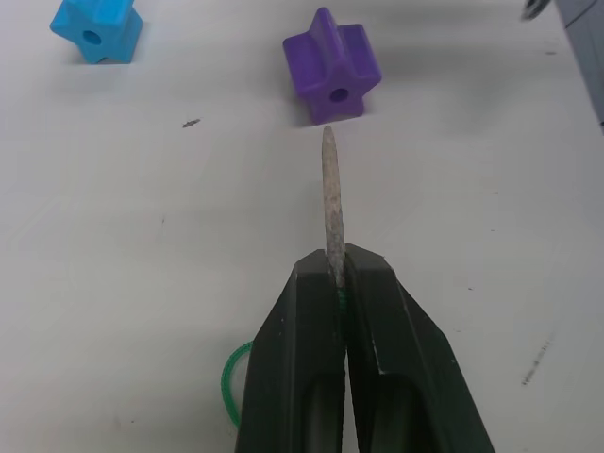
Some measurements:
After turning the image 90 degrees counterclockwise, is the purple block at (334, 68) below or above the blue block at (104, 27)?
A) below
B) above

B) above

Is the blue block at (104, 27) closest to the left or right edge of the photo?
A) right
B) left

B) left

